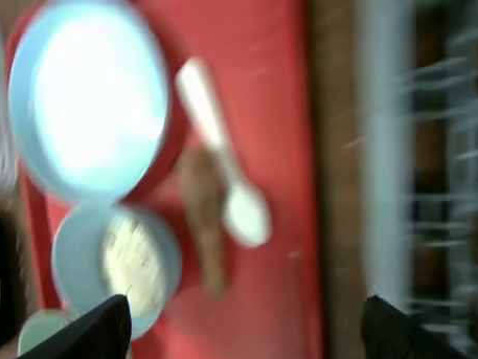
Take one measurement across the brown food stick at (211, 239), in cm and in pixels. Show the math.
Physical span ≈ 12.0 cm
Opposite edges: (195, 150), (221, 294)
Apparent span = sqrt((221 - 195)^2 + (294 - 150)^2) = 146 px
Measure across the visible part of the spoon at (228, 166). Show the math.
Physical span ≈ 16.1 cm
Opposite edges: (191, 59), (256, 246)
Apparent span = sqrt((256 - 191)^2 + (246 - 59)^2) = 198 px
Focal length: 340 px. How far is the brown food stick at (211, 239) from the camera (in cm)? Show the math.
Distance from the camera = focal length * physical span / apparent span = 340 * 12.0 / 146 = 27.9 cm
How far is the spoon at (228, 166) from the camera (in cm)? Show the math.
Distance from the camera = focal length * physical span / apparent span = 340 * 16.1 / 198 = 27.6 cm
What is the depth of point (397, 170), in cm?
23.1
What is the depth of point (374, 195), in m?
0.241
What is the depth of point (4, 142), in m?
0.371
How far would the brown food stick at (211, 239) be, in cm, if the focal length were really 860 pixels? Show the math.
Distance from the camera = focal length * physical span / apparent span = 860 * 12.0 / 146 = 70.7 cm
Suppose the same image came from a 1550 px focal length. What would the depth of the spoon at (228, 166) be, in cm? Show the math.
Distance from the camera = focal length * physical span / apparent span = 1550 * 16.1 / 198 = 126.0 cm
